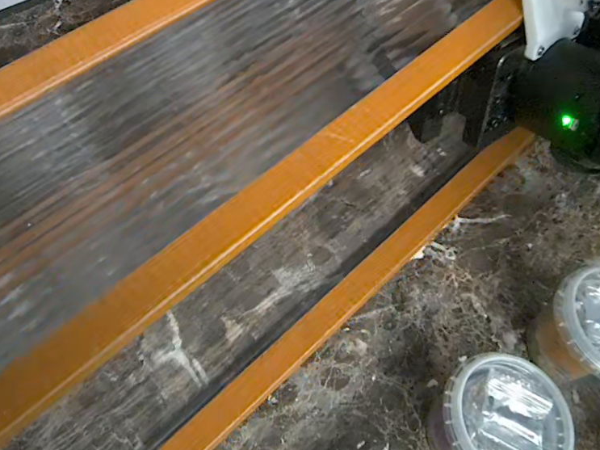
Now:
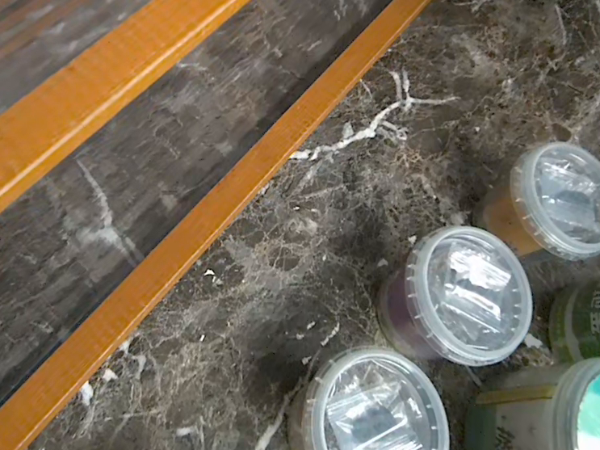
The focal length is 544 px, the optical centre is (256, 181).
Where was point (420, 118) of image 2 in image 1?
[469, 237]
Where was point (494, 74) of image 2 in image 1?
[547, 189]
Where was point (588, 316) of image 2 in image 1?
out of view
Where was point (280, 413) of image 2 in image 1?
out of view
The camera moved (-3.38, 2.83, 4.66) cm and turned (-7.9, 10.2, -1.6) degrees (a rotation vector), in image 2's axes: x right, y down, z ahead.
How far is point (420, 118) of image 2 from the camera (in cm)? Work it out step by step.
Same point in image 1: (469, 237)
Lens distortion: small
With the camera's turn undone = (469, 237) rotated by (7.9, -10.2, 1.6) degrees = (362, 165)
Disparity in x = 362 - 420 = -58 px
Pixels from centre = 362 - 256 = 106 px
Depth = (focal length × move right - pixels from centre × move ahead) / disparity = (544 × (-3.38) - 106 × 4.66) / (-58) = (-1838.72 - 493.96) / (-58) = -2332.68 / (-58) = 40.2 cm
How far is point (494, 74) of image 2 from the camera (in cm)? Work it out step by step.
Same point in image 1: (547, 189)
Lens distortion: small, but non-square pixels can throw off triangulation
Depth ≈ 44.2 cm
